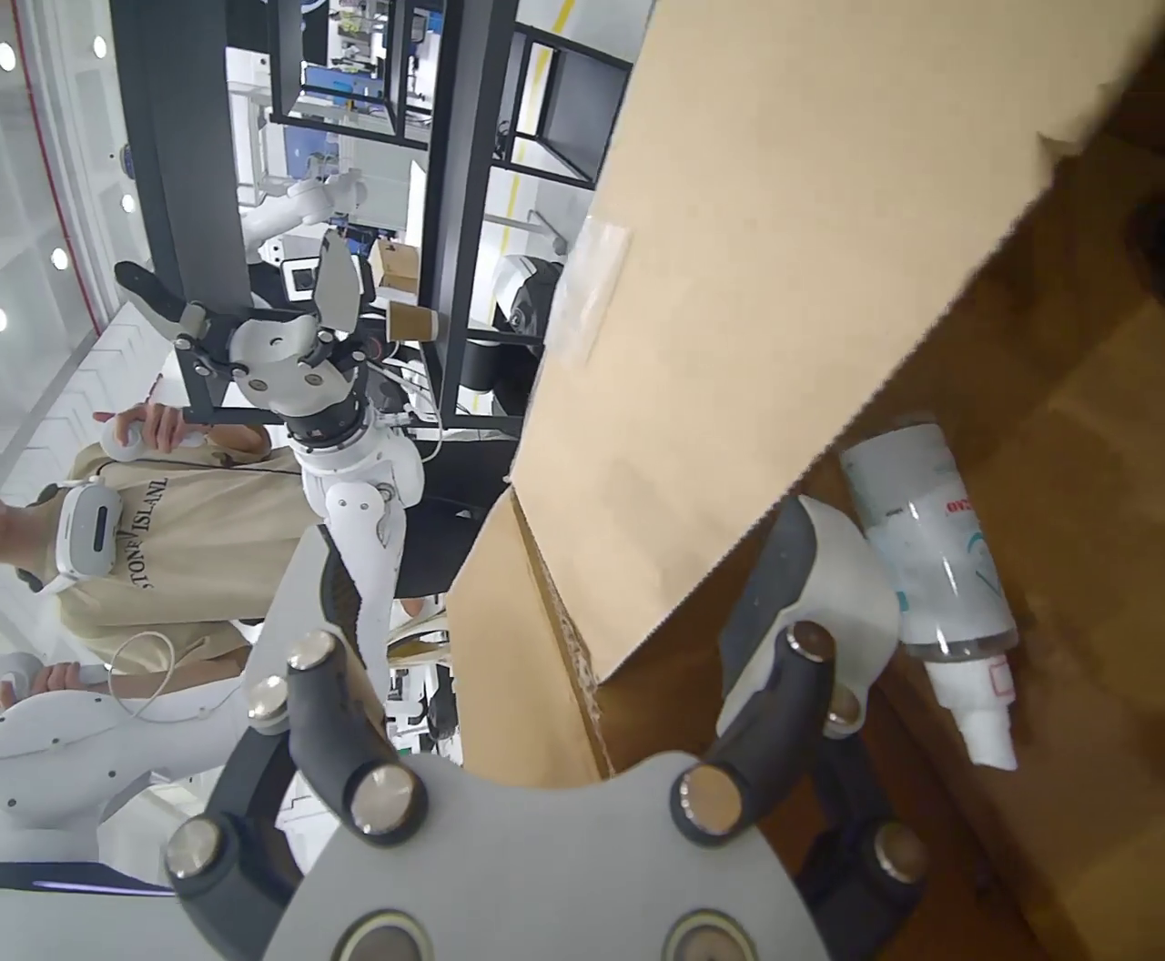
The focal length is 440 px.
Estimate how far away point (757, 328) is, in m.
0.094
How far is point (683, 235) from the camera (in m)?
0.111
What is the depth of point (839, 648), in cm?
7.7
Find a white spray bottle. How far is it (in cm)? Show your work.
Position in the image: (937, 563)
Opposite edges: (889, 432), (1006, 771)
Apparent size = sqrt((1006 - 889)^2 + (771 - 432)^2) = 359 px
Actual size ≈ 13.7 cm
Distance = focal length * actual size / apparent size = 440 * 13.7 / 359 = 16.8 cm
